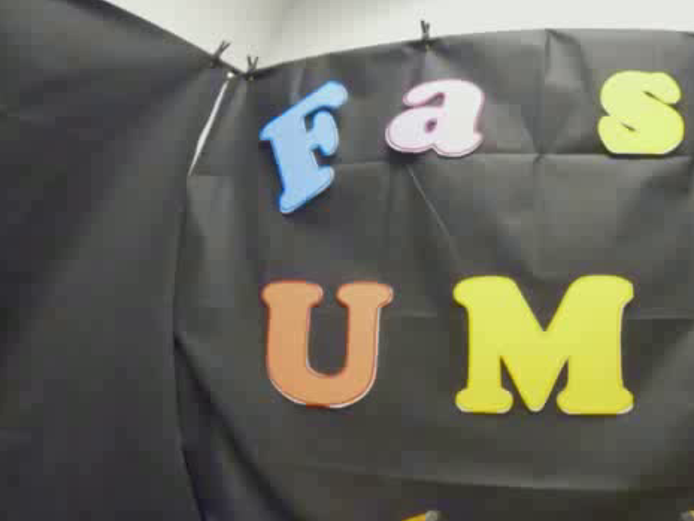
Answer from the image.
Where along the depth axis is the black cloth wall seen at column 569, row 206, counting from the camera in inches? 33.3
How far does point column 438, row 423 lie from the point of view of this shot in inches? 34.4
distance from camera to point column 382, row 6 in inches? 55.8
